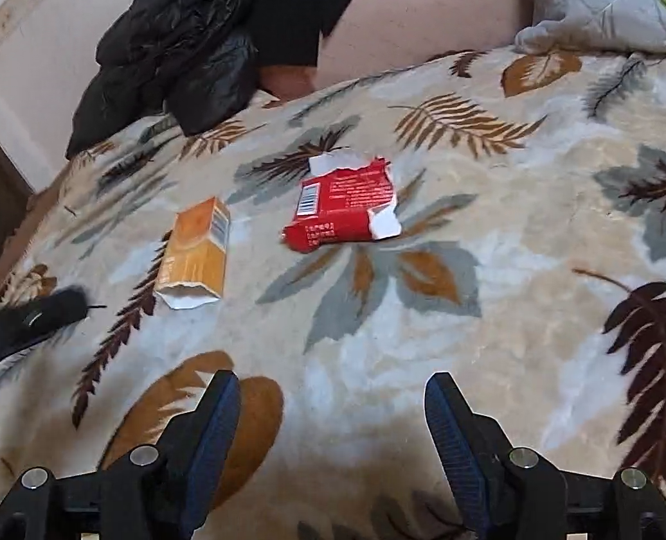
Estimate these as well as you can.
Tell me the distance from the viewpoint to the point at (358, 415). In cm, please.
19.0 cm

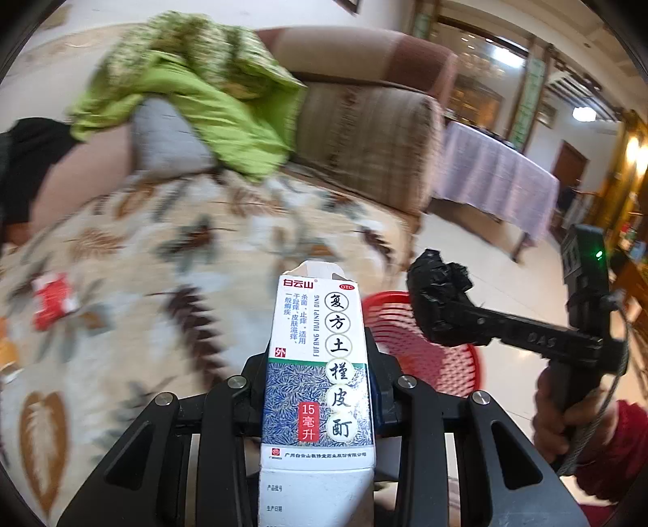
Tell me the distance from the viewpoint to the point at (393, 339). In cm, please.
35.4 cm

